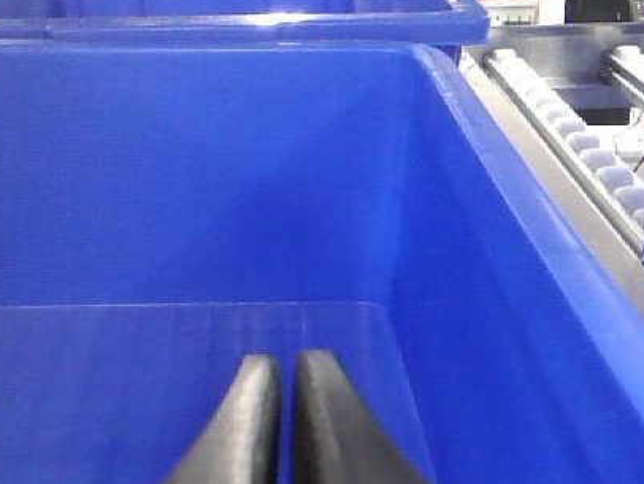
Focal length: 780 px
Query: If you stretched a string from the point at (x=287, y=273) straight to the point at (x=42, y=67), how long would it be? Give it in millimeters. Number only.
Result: 177
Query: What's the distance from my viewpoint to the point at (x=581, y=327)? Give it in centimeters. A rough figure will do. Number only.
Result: 20
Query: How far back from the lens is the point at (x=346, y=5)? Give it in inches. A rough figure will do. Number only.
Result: 34
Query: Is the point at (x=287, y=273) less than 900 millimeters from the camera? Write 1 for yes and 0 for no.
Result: 1
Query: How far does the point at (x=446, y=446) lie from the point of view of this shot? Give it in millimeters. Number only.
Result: 337
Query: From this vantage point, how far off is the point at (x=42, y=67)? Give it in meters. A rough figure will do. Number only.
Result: 0.39
